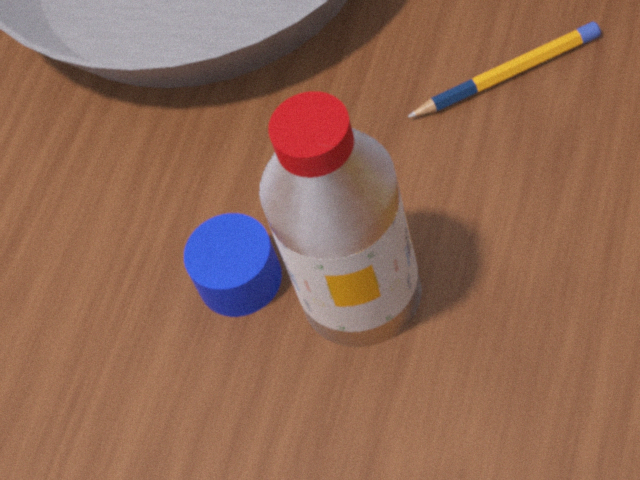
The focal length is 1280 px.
Is the bottle at pixel (339, 222) out past 8 inches from the camera?
yes
Estimate the distance that separates the bottle at pixel (339, 222) and the pencil at pixel (509, 69). Tell me briefly.
6.9 inches or so.
How far are the cylinder at pixel (233, 264) and the surface at (247, 27) from each other? Answer in a sentence.
It's about 6.2 inches.
what depth is the cylinder at pixel (233, 264) at
Answer in a sentence.
The cylinder at pixel (233, 264) sits about 22.1 inches away.
Report the depth value at the surface at (370, 51). Tell me briefly.
Maybe 25.4 inches.
is the surface at (247, 27) more distant from the lens than the surface at (557, 254)
yes
What's the z-distance of the surface at (357, 112) from the camera? Tell me briefly.
Approximately 24.7 inches.
